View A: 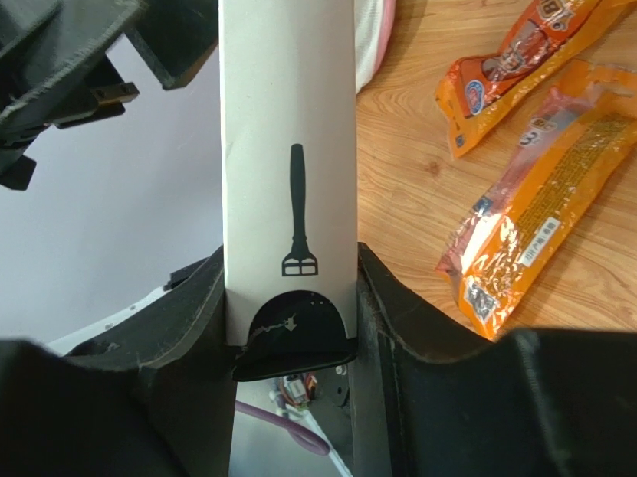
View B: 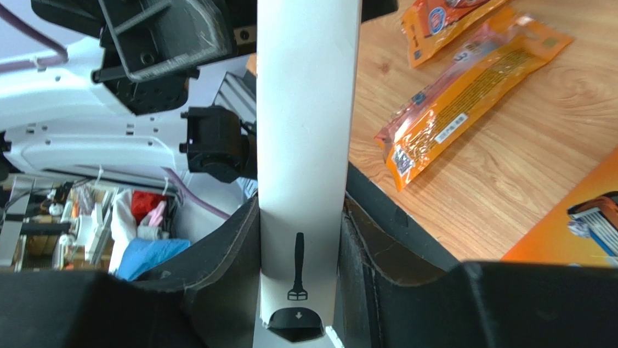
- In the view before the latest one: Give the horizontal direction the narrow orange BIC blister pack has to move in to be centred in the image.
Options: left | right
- left
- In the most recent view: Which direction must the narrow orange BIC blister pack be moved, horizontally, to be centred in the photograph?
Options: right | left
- left
